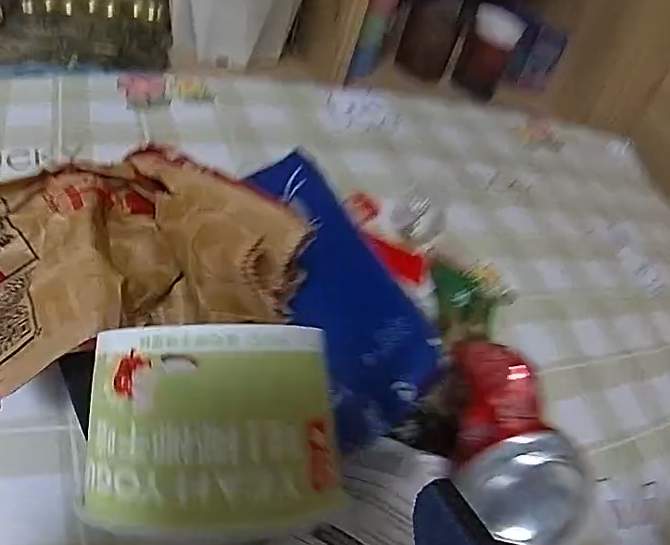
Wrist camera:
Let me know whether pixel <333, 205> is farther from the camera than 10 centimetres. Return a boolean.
True

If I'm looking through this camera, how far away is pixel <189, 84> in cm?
47.4

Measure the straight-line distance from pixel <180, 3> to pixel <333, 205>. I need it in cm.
40.9

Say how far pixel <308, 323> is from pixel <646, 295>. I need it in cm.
40.7

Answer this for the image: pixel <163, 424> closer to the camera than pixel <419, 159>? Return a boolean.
True

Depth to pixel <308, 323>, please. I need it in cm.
24.1

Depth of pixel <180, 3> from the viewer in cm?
53.5

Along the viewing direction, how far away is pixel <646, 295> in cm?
49.5

